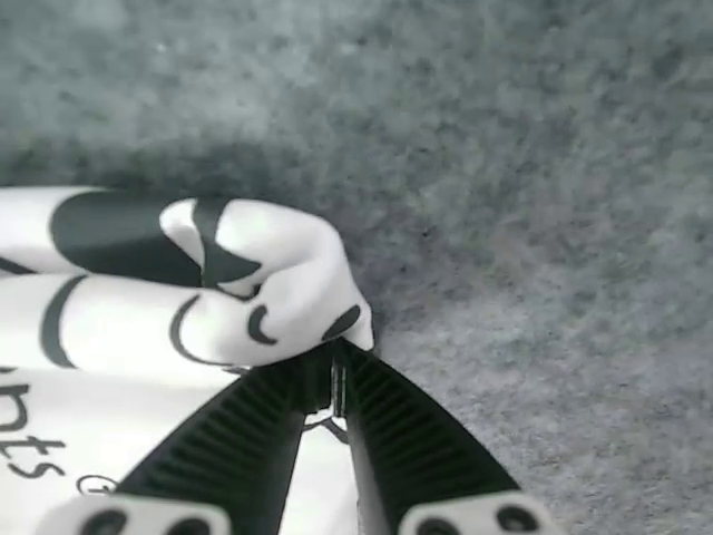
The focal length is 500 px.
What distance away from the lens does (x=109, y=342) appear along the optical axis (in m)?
0.096

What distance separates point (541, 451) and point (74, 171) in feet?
0.485

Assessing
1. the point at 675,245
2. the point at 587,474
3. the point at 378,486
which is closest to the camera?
the point at 378,486

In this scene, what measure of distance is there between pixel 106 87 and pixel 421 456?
8.6 centimetres

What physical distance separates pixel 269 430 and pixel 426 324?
0.047 m

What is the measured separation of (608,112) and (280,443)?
0.087m

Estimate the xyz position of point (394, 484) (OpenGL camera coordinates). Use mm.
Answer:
(5, -36, -84)

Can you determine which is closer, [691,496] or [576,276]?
[576,276]

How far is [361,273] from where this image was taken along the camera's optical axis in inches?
4.53

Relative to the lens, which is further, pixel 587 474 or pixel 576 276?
pixel 587 474

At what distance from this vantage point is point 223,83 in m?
0.089

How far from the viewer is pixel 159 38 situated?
8.5 cm

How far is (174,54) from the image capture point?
8.6 centimetres

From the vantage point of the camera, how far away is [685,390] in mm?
140

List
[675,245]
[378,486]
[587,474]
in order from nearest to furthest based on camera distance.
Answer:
[378,486]
[675,245]
[587,474]

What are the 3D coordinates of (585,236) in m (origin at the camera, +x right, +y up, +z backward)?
(0.047, 0.007, -0.109)

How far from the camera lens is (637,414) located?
14.6cm

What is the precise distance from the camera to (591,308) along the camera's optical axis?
0.121 metres

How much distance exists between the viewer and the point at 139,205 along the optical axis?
0.094 meters

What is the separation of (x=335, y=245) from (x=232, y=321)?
0.082ft

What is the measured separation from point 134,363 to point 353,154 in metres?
0.059

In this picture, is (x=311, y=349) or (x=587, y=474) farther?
(x=587, y=474)

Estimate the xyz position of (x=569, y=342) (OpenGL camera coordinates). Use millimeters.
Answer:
(51, -19, -128)
